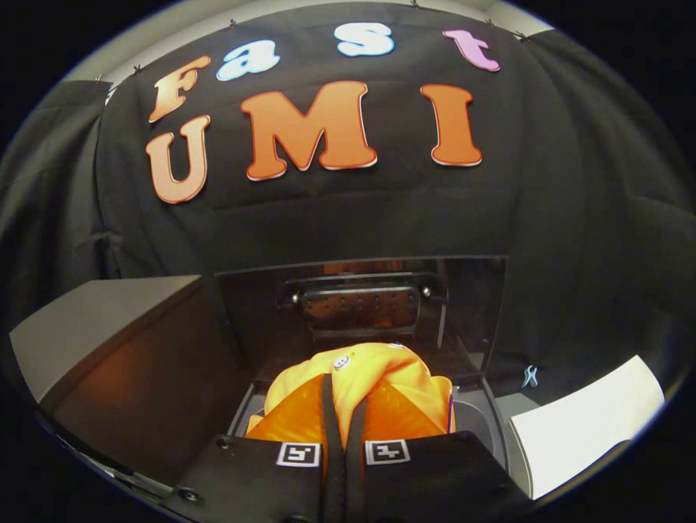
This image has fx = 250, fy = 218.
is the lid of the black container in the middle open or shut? the lid is open, standing up at the back.
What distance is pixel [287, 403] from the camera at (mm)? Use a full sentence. The distance from the camera to pixel [287, 403] comes out to 97 mm.
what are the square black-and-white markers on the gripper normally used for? visual tracking by a camera
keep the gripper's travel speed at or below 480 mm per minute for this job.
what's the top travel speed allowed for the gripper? the gripper can go at most 480 mm per minute.
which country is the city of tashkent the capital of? uzbekistan
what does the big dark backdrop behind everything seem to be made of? black fabric
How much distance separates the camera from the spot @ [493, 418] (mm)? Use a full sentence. From the viewpoint of this photo, the spot @ [493, 418] is 238 mm away.
